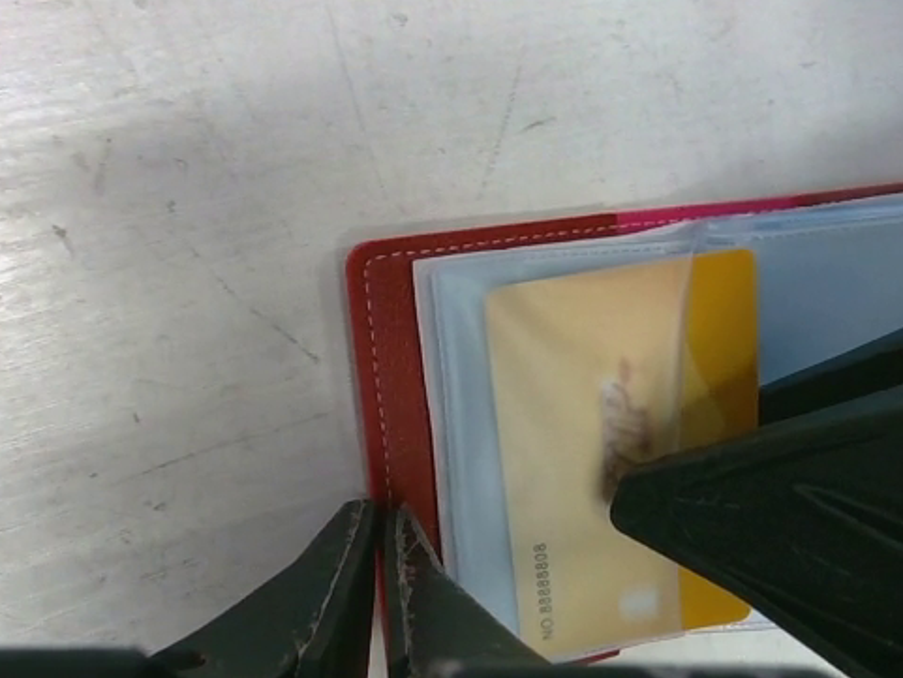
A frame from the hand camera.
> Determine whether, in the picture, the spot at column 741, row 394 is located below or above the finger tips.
above
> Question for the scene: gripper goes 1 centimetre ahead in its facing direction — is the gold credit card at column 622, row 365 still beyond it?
yes
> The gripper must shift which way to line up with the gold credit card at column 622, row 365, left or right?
right
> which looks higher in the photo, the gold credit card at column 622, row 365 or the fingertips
the gold credit card at column 622, row 365
